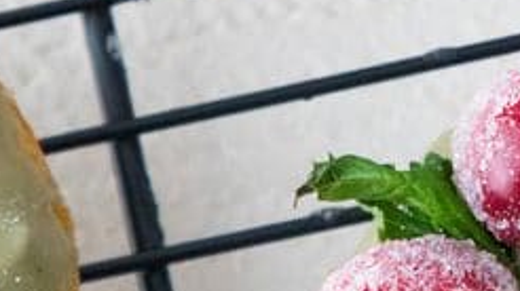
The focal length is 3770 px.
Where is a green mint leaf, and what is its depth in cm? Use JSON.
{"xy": [402, 199], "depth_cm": 34.8}
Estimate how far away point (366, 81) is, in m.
0.378
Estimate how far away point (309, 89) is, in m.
0.379
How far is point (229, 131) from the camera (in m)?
0.385
